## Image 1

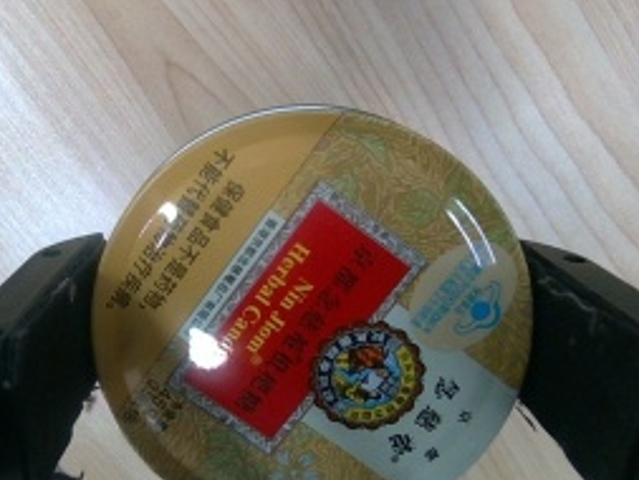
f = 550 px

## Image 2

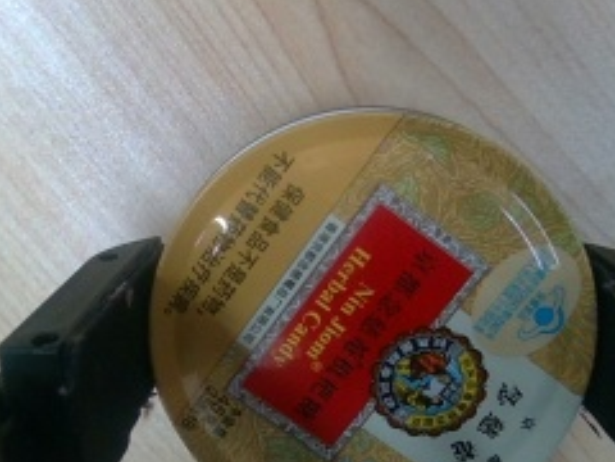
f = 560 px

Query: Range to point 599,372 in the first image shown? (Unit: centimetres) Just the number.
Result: 7.8
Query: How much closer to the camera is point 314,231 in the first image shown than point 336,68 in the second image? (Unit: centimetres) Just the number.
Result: 2.8
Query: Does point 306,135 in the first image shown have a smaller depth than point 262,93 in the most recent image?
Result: Yes.
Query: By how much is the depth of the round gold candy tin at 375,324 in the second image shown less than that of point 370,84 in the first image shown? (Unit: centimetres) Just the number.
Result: 12.0
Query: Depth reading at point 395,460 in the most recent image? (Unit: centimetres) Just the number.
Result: 8.3
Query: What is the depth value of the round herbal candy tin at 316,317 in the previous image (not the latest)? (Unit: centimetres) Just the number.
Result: 8.2
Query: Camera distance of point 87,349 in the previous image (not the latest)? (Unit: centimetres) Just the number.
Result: 8.4
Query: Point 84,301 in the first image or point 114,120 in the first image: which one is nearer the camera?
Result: point 84,301 in the first image
